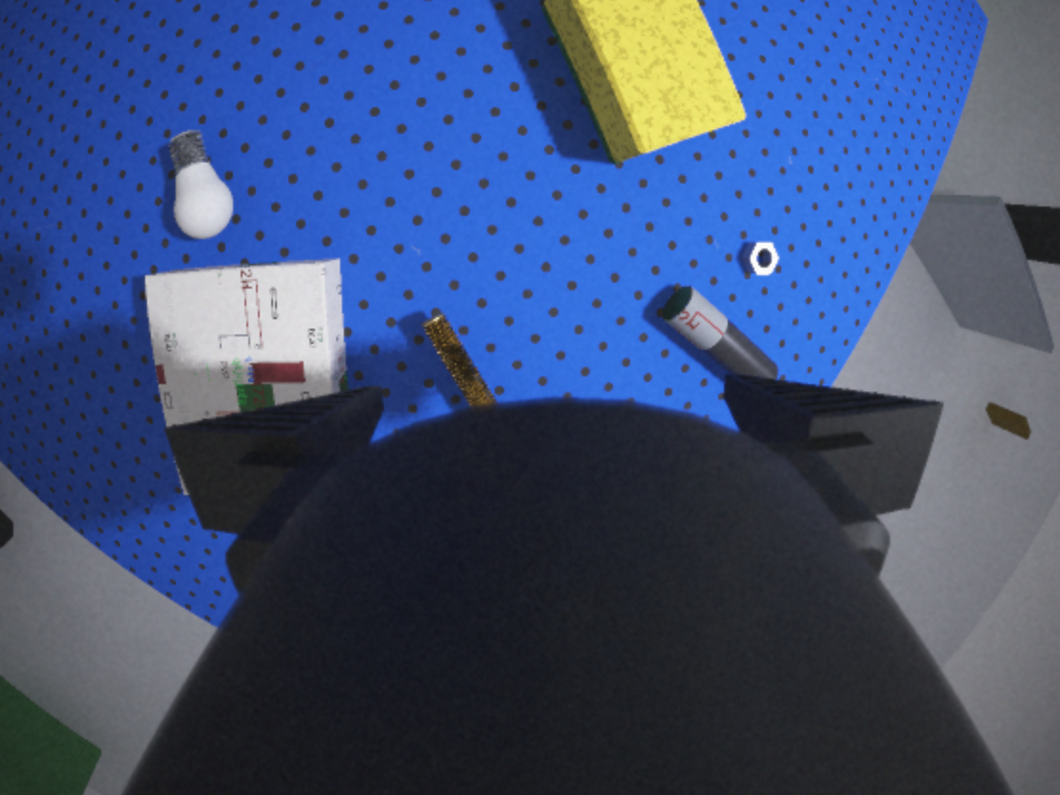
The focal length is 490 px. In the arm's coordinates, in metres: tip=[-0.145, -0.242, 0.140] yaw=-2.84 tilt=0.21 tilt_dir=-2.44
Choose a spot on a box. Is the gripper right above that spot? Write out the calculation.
Box: at (245, 337)
Where the gripper would land: (510, 324)
Offset right in the image ~ -0.114 m
Offset up in the image ~ 0.010 m (measured in the arm's xy plane; from this camera angle, the point appears below the landing spot)
Image right, in the arm's axes = (cos(yaw), sin(yaw)) = (cos(-2.84), sin(-2.84)) = (-0.955, -0.297)
Image up, in the arm's axes = (-sin(yaw), cos(yaw)) = (0.297, -0.955)
Move = offset right * image right + offset up * image up = -0.114 * (-0.955, -0.297) + 0.010 * (0.297, -0.955) = (0.112, 0.024) m
New position = tip + move = (-0.145, -0.242) + (0.112, 0.024) = (-0.033, -0.218) m
Distance to move = sqrt(0.112**2 + 0.024**2) = 0.115 m
Lined up (within 0.02 m)? 0.115 >= 0.02, so no
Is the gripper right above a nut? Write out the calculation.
Nut: at (766, 260)
Where the gripper would land: (510, 324)
Offset right in the image ~ 0.136 m
Offset up in the image ~ 0.026 m
Image right, in the arm's axes = (cos(yaw), sin(yaw)) = (cos(-2.84), sin(-2.84)) = (-0.955, -0.297)
Image up, in the arm's axes = (-sin(yaw), cos(yaw)) = (0.297, -0.955)
Move = offset right * image right + offset up * image up = 0.136 * (-0.955, -0.297) + 0.026 * (0.297, -0.955) = (-0.122, -0.065) m
New position = tip + move = (-0.145, -0.242) + (-0.122, -0.065) = (-0.267, -0.307) m
Distance to move = sqrt((-0.122)**2 + (-0.065)**2) = 0.138 m
Lined up (within 0.02 m)? 0.138 >= 0.02, so no
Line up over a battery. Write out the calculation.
Battery: at (717, 335)
Where the gripper would land: (510, 324)
Offset right in the image ~ 0.095 m
Offset up in the image ~ -0.008 m
Image right, in the arm's axes = (cos(yaw), sin(yaw)) = (cos(-2.84), sin(-2.84)) = (-0.955, -0.297)
Image up, in the arm's axes = (-sin(yaw), cos(yaw)) = (0.297, -0.955)
Move = offset right * image right + offset up * image up = 0.095 * (-0.955, -0.297) + (-0.008) * (0.297, -0.955) = (-0.093, -0.021) m
New position = tip + move = (-0.145, -0.242) + (-0.093, -0.021) = (-0.238, -0.263) m
Distance to move = sqrt((-0.093)**2 + (-0.021)**2) = 0.095 m
Already lined up (within 0.02 m)? 0.095 >= 0.02, so no
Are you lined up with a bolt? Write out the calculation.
Bolt: at (457, 360)
Where the gripper would land: (510, 324)
Offset right in the image ~ -0.026 m
Offset up in the image ~ -0.010 m
Image right, in the arm's axes = (cos(yaw), sin(yaw)) = (cos(-2.84), sin(-2.84)) = (-0.955, -0.297)
Image up, in the arm's axes = (-sin(yaw), cos(yaw)) = (0.297, -0.955)
Move = offset right * image right + offset up * image up = -0.026 * (-0.955, -0.297) + (-0.010) * (0.297, -0.955) = (0.022, 0.017) m
New position = tip + move = (-0.145, -0.242) + (0.022, 0.017) = (-0.123, -0.225) m
Distance to move = sqrt(0.022**2 + 0.017**2) = 0.028 m
Lined up (within 0.02 m)? 0.028 >= 0.02, so no
